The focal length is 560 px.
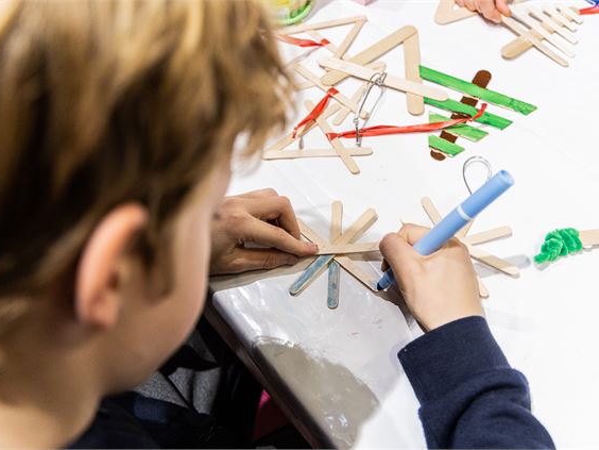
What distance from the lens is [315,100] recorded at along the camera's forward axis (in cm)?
82

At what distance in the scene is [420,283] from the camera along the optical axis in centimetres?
62

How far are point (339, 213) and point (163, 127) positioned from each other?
429 millimetres

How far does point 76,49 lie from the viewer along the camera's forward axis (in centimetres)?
27

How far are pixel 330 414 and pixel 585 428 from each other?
26 cm

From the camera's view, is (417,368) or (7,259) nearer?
(7,259)

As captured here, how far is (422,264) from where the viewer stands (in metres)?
0.64

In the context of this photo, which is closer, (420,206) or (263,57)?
(263,57)

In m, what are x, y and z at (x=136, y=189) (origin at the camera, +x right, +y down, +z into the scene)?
(-0.09, -0.02, 0.31)

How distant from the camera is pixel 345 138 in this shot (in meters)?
0.78

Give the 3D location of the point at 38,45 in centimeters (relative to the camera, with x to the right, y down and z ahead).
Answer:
(-13, -9, 27)

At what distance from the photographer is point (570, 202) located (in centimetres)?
74

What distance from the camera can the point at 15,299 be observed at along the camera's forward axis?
32cm

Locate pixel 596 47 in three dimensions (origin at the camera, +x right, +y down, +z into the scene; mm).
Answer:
(479, -286, 908)

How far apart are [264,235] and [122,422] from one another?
0.25 m

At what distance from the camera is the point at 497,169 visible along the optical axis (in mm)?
758

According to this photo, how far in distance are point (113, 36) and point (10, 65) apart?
51 millimetres

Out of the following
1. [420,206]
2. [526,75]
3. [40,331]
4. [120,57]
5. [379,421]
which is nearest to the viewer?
[120,57]

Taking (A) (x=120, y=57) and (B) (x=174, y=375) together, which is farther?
(B) (x=174, y=375)

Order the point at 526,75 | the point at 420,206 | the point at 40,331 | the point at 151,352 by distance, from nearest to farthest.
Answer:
the point at 40,331 < the point at 151,352 < the point at 420,206 < the point at 526,75

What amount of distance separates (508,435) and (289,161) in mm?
425

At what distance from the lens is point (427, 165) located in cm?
77

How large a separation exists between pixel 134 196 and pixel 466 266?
0.44 metres
